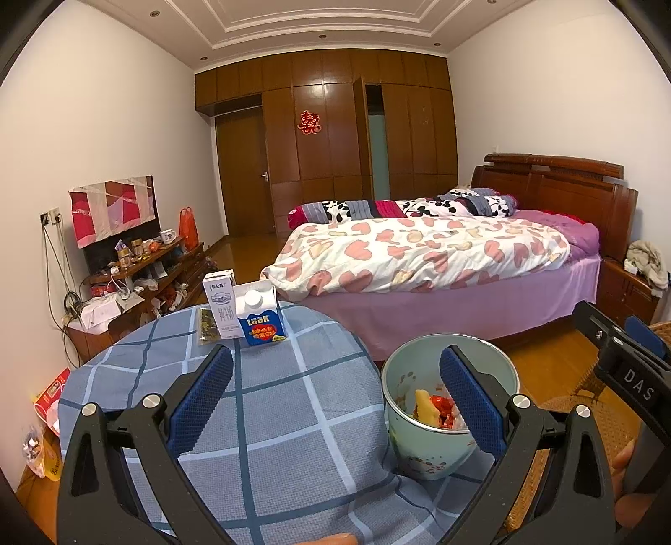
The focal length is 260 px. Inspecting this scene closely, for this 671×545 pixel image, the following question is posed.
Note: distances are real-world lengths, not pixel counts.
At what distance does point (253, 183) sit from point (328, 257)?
330.9 centimetres

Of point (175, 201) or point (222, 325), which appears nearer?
point (222, 325)

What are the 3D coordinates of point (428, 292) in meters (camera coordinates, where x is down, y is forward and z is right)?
(0.062, 0.911, 0.342)

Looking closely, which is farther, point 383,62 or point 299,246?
point 383,62

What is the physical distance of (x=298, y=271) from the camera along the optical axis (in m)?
0.93

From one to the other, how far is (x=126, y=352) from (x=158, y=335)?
0.302ft

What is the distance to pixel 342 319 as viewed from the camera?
938 mm

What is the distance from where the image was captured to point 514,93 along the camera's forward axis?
67.18 inches

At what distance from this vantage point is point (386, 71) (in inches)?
107.33

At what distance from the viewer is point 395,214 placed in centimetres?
172.5

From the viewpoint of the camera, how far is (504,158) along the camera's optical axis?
6.813ft

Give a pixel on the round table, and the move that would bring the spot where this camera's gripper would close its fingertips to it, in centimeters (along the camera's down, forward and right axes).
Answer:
(273, 419), offset (15.2, 16.1, -8.1)

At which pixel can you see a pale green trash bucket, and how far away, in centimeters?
[424,445], 28.8 centimeters

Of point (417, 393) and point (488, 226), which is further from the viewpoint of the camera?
point (488, 226)

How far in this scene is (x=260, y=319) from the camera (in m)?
0.43

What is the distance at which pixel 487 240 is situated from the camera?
3.173ft

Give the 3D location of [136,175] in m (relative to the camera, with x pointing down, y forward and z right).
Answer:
(-0.882, 1.658, -1.765)

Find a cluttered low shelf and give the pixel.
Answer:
(143, 273)

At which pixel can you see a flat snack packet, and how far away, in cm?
(206, 327), 48.0 cm

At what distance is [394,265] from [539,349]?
3.376 feet

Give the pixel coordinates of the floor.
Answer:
(33, 493)

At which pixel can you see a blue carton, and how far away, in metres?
(260, 321), 0.433 metres

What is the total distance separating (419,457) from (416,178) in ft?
11.85
